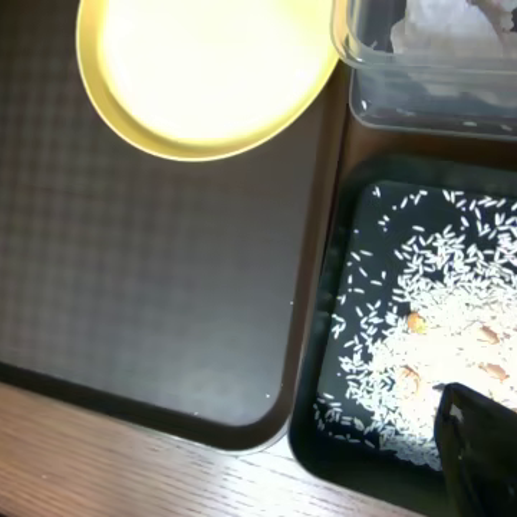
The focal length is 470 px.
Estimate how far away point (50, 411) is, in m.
0.368
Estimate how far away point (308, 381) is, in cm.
29.3
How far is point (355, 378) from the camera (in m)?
0.290
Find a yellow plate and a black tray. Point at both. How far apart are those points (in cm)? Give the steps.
Yellow plate: pixel (206, 71), depth: about 31.5 cm
Black tray: pixel (132, 275), depth: about 33.9 cm
Difference across the image: about 14.9 cm
Depth difference = 33.9 - 31.5 = 2.4 cm
Total distance = sqrt(difference across the image^2 + depth difference^2) = sqrt(14.9^2 + 2.4^2) = 15.1 cm
